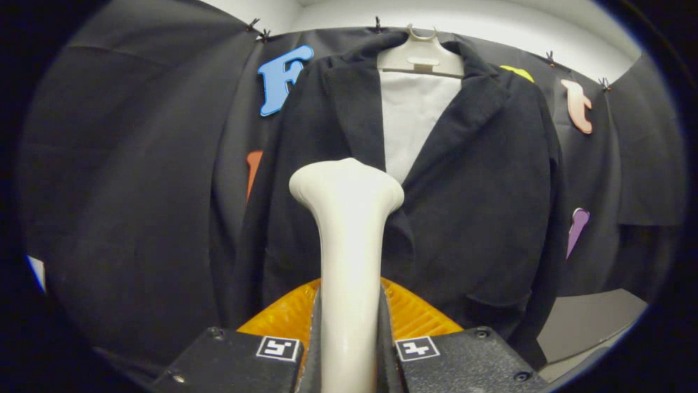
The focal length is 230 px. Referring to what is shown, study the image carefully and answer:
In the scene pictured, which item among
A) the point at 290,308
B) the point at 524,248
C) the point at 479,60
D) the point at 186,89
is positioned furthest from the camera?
the point at 186,89

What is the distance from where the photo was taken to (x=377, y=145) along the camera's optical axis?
222mm

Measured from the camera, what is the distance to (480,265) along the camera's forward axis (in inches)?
7.60

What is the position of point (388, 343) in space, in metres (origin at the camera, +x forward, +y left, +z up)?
(0.072, -0.015, -0.069)

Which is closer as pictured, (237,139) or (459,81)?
(459,81)

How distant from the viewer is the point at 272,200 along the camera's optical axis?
270mm

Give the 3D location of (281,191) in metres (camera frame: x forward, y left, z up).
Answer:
(0.264, 0.081, 0.007)

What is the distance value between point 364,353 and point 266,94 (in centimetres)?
91.1

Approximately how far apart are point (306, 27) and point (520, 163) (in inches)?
65.80

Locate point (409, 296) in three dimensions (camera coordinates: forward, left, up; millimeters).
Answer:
(113, -33, -65)

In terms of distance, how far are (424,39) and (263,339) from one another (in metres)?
0.420

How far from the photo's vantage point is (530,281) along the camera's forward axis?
173 millimetres

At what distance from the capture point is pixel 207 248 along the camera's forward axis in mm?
664

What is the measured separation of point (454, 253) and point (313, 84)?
29.3cm

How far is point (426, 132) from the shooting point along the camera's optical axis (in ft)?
0.786

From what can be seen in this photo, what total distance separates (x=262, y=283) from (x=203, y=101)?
2.386 ft

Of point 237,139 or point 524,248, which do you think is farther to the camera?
point 237,139

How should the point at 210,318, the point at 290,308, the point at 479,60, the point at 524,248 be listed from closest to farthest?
the point at 290,308 < the point at 524,248 < the point at 479,60 < the point at 210,318

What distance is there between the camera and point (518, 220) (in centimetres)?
19.1

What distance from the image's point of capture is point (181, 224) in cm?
57.5

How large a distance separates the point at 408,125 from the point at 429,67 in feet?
0.395

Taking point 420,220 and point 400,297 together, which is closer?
point 400,297

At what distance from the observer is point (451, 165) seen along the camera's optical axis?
21.9 centimetres
